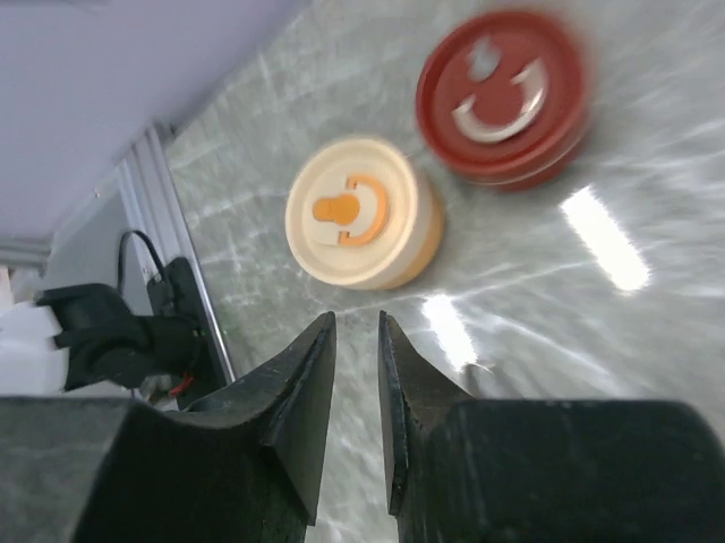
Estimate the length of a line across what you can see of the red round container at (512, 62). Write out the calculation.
Physical size ≈ 11.5 cm
Opposite edges: (417, 89), (587, 108)
Size in pixels = √((587 - 417)² + (108 - 89)²) = 171 px
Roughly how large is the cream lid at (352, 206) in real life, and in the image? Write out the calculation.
Physical size ≈ 11.3 cm
Opposite edges: (335, 284), (367, 139)
Size in pixels = √((367 - 335)² + (284 - 139)²) = 148 px
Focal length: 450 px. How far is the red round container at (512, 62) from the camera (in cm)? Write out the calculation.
Distance = focal length · physical size / size in pixels = 450 · 11.5 / 171 = 30.3 cm
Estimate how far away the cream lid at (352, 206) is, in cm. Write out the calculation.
Distance = focal length · physical size / size in pixels = 450 · 11.3 / 148 = 34.4 cm
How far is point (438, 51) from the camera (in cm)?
31.5
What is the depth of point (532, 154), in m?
0.28
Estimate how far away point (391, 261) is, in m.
0.32
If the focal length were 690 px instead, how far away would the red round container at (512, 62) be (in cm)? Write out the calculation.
Distance = focal length · physical size / size in pixels = 690 · 11.5 / 171 = 46.4 cm
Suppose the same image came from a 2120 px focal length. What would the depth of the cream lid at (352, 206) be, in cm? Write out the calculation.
Distance = focal length · physical size / size in pixels = 2120 · 11.3 / 148 = 161.9 cm
